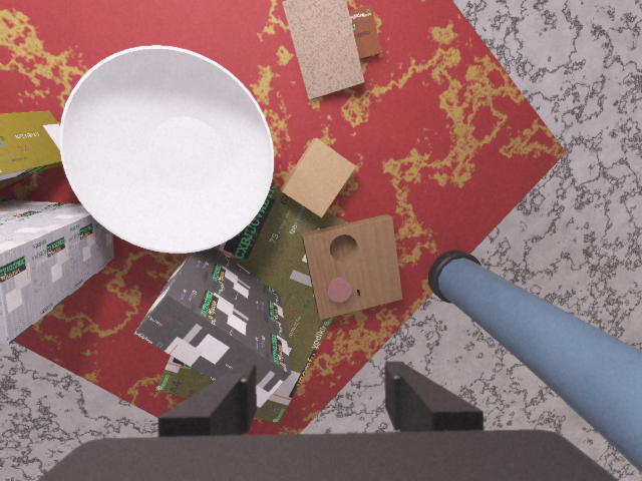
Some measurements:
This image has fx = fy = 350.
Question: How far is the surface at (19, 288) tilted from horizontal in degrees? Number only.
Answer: 90

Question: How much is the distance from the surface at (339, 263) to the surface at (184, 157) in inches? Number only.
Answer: 10

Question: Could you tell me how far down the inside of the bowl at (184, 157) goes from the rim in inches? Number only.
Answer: 3

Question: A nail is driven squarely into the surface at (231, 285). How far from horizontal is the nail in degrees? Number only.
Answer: 0

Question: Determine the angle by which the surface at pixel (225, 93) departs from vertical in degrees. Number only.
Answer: 37

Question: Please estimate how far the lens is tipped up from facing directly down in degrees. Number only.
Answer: 18

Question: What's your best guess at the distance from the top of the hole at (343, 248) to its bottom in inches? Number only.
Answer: 1

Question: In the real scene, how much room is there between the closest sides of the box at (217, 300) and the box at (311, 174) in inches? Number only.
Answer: 5

